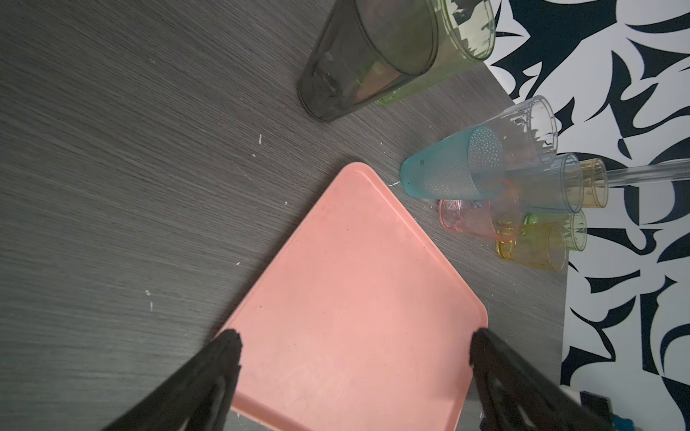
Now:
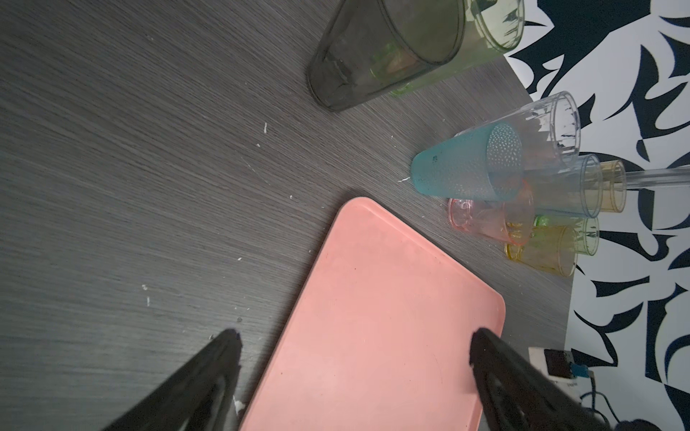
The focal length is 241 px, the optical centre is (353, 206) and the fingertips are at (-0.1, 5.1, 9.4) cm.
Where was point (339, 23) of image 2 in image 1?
[325, 41]
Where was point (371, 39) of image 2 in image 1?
[357, 54]
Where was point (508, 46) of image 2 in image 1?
[482, 56]
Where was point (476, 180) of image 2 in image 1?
[460, 181]
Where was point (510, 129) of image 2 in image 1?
[490, 132]
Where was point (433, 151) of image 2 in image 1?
[420, 156]
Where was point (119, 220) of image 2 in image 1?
[123, 229]
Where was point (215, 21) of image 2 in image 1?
[211, 43]
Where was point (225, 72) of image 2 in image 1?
[221, 88]
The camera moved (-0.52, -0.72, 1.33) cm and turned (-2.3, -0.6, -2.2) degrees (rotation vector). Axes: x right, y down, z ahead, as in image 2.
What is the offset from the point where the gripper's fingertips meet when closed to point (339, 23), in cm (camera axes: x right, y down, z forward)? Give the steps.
Match in image 1: (325, 41)
Lens distortion: small
With the camera's turn undone = (325, 41) rotated by (2.3, 0.6, 2.2) degrees = (333, 26)
Disparity in x = 333 − 339 = -6 px, too small to triangulate
Depth ≈ 18.0 cm
Right of the camera ≈ -1.1 cm
Down from the camera ≈ -12.7 cm
From the fingertips = (right, down, depth) − fingertips = (-1.1, -12.7, 18.0) − (-0.1, 5.1, 9.4) = (-1.0, -17.8, 8.6) cm
Between the fingers? no
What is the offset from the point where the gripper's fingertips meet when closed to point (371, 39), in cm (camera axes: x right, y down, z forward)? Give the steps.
Match in image 1: (357, 54)
Lens distortion: small
With the camera's turn undone = (357, 54) rotated by (2.3, 0.6, 2.2) degrees = (366, 40)
Disparity in x = 366 − 371 = -5 px, too small to triangulate
Depth ≈ 16.2 cm
Right of the camera ≈ 1.2 cm
Down from the camera ≈ -10.5 cm
From the fingertips = (right, down, depth) − fingertips = (1.2, -10.5, 16.2) − (-0.1, 5.1, 9.4) = (1.3, -15.6, 6.8) cm
Between the fingers? no
